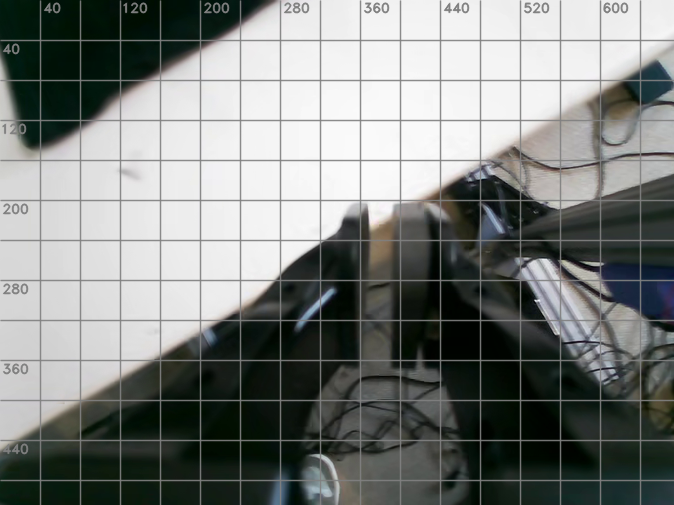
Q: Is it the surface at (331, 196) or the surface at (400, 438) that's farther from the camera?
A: surface at (400, 438)
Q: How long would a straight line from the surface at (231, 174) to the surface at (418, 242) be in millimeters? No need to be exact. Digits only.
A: 156
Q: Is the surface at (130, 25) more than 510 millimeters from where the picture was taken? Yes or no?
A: no
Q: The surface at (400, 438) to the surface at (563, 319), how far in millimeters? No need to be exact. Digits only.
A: 514
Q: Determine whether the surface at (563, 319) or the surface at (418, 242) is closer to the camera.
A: surface at (418, 242)
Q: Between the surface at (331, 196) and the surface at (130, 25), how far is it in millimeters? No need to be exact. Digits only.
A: 153
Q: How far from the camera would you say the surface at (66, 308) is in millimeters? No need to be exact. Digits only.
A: 258
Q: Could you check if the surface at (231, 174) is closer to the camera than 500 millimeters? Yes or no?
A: yes
